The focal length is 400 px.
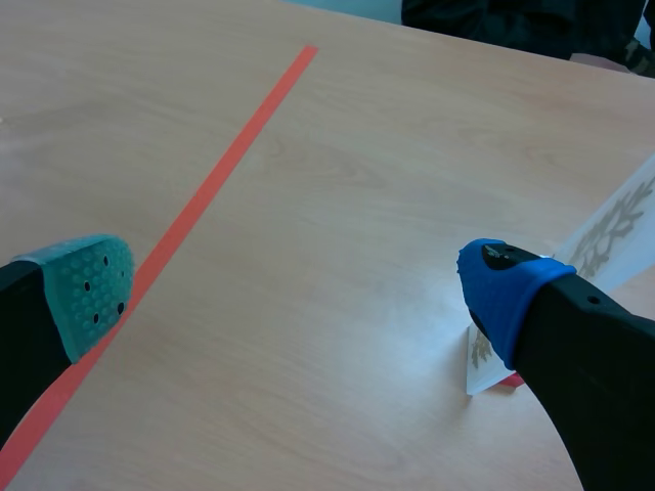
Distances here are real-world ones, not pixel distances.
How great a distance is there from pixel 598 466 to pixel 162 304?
332 mm

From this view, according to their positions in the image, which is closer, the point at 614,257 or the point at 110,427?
the point at 614,257

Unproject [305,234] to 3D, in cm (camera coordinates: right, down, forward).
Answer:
(-2.7, -0.8, 38.0)

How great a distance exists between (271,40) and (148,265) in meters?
0.366

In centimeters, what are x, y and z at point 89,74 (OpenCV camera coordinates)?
(-31.5, -21.8, 50.9)

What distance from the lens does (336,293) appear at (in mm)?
348

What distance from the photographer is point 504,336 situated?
0.096 m

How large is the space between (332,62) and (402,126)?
146 millimetres

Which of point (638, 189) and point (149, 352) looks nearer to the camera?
point (638, 189)

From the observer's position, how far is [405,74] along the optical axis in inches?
20.20

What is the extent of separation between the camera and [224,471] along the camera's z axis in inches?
10.81

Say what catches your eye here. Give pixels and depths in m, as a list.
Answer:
- leaf card (614,230): 0.252 m

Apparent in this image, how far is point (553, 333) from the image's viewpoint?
3.19 inches

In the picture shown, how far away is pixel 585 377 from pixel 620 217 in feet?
0.755

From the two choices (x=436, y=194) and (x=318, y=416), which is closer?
(x=318, y=416)

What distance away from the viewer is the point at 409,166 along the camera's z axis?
16.86 inches

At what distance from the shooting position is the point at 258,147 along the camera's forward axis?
440 millimetres

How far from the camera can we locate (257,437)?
287mm
